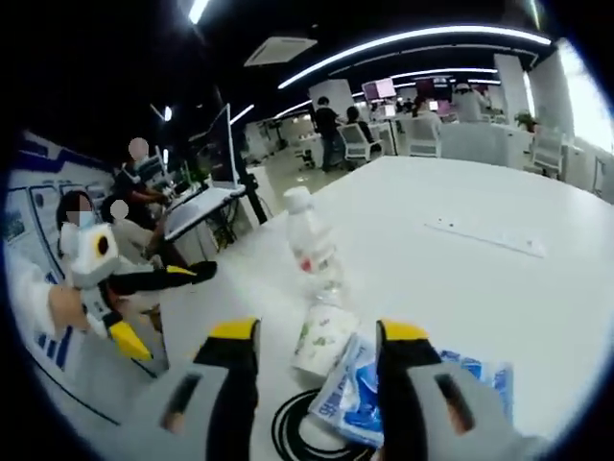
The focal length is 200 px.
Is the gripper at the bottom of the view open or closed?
Open

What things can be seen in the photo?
Bottle, paper cup, blue-and-white packet, black cable, white strip, table, grippers, chairs, screens, people

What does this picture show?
A gripper with yellow-tipped fingers reaches over a white table holding several small items, in an office with people and desks in the background.

What is the distance between the camera and the cup at (321, 336) in inches?
Around 7.6 inches.

Depth to the white power strip at (484, 235), please. I need it in inches.
Around 12.0 inches.

